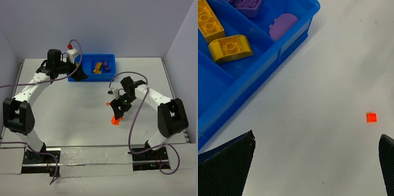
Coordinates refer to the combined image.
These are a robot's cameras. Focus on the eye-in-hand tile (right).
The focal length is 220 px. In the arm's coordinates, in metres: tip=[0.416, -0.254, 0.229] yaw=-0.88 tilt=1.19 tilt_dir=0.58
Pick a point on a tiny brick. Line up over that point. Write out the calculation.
Tiny brick: pixel (371, 117)
Going straight down, the gripper lands at: (286, 161)
Error right in the image ≈ 0.148 m
Error up in the image ≈ 0.083 m
Image right, in the arm's axes = (cos(yaw), sin(yaw)) = (cos(-0.88), sin(-0.88)) = (0.637, -0.771)
Image up, in the arm's axes = (-sin(yaw), cos(yaw)) = (0.771, 0.637)
Move = error right × image right + error up × image up = 0.148 × (0.637, -0.771) + 0.083 × (0.771, 0.637) = (0.158, -0.061) m
New position = tip + move = (0.416, -0.254) + (0.158, -0.061) = (0.574, -0.315) m
Distance to move = √(0.158² + (-0.061)²) = 0.169 m
Lined up before the move (within 0.02 m)? 0.169 ≥ 0.02, so no
